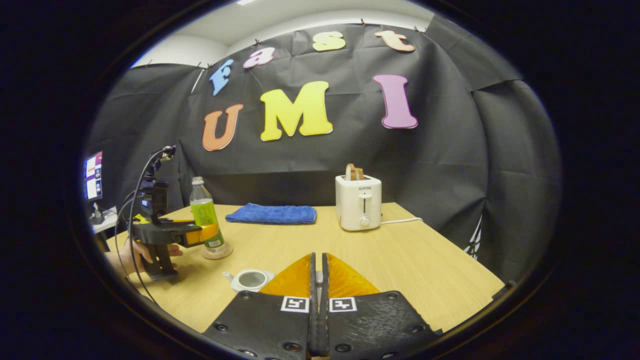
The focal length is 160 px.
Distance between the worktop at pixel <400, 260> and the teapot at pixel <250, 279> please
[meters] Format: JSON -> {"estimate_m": 0.297}
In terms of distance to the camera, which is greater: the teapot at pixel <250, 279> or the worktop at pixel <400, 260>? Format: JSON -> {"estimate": "worktop"}
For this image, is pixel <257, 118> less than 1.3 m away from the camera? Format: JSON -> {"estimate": true}
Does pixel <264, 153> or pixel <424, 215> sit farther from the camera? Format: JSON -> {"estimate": "pixel <264, 153>"}
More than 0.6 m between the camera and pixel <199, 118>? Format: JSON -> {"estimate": true}
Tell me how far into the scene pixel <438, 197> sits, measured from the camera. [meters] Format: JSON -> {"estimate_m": 0.602}
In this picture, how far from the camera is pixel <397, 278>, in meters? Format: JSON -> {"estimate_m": 0.239}
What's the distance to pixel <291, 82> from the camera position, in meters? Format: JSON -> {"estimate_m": 0.674}
